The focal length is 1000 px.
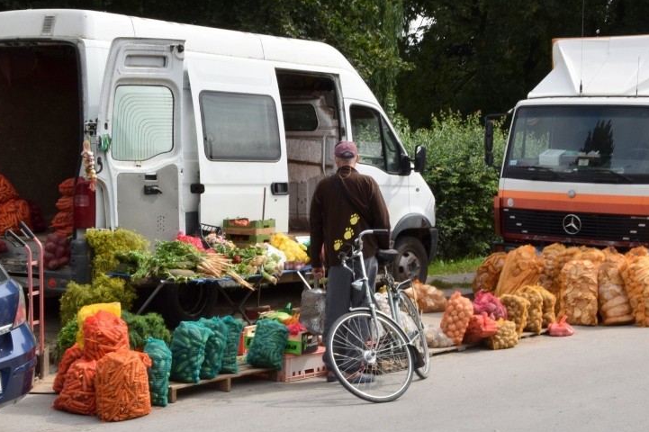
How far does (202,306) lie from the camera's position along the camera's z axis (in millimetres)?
10397

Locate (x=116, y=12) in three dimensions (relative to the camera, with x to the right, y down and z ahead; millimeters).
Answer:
(-3791, -3717, 18181)

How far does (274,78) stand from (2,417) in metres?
5.31

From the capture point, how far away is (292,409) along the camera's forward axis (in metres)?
7.55

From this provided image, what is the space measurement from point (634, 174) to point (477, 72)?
24558 mm

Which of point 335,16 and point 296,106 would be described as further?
point 335,16

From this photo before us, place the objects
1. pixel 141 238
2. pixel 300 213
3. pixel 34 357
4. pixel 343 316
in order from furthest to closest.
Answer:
pixel 300 213, pixel 141 238, pixel 343 316, pixel 34 357

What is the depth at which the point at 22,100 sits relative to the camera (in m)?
11.2

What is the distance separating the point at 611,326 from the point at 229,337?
5288 mm

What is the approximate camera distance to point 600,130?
1251 cm

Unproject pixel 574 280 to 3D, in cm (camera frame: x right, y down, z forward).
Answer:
(288, 74, 1150)

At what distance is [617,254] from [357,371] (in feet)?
16.9

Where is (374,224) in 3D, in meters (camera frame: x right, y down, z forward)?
(0.42, 0.07, 8.39)

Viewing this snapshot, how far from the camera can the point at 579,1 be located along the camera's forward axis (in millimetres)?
31993

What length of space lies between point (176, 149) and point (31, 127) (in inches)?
92.7

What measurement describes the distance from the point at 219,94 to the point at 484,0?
25.4 metres

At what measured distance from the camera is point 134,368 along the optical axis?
7.19 meters

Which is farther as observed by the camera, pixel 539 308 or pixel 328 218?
pixel 539 308

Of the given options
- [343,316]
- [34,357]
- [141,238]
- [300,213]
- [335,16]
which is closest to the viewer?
[34,357]

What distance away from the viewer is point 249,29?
55.0 ft

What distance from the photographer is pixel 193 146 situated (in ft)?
34.0

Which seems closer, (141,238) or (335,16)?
(141,238)

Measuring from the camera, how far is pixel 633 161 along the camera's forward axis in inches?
482
